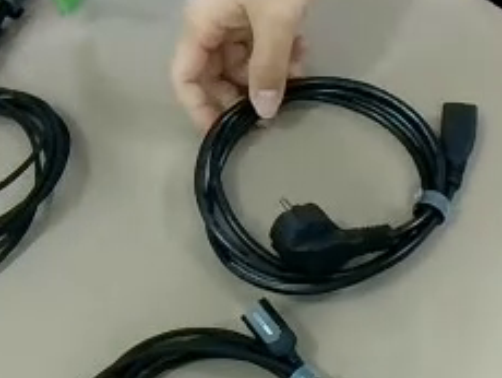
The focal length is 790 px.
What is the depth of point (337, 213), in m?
0.48
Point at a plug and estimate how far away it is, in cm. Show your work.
Location: (311, 241)
Edge pixels: (318, 277), (334, 224)
Apparent size = √((334 - 318)² + (277 - 224)²) = 55 px
Actual size ≈ 3.2 cm
Depth = focal length × actual size / apparent size = 790 × 3.2 / 55 = 46.0 cm
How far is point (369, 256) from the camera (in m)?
0.46
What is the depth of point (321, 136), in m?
0.51
